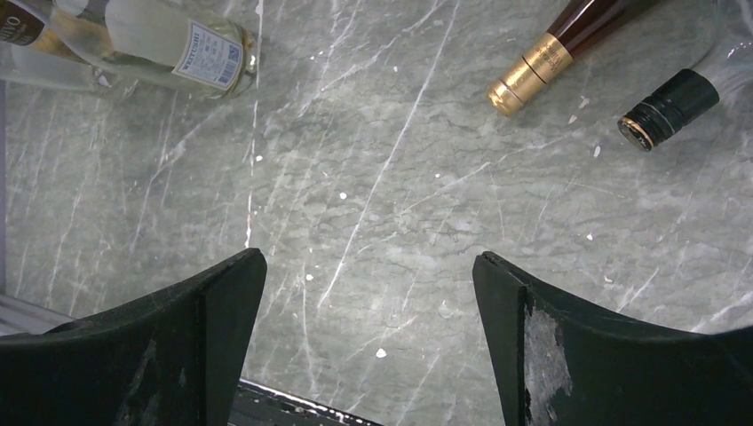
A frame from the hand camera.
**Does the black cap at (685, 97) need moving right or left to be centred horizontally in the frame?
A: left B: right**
A

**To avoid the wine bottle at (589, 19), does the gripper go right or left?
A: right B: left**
B

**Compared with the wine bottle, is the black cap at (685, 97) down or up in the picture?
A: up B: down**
B

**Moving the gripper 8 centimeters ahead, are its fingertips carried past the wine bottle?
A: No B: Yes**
A

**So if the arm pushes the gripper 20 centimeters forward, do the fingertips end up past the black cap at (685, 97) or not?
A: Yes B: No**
A

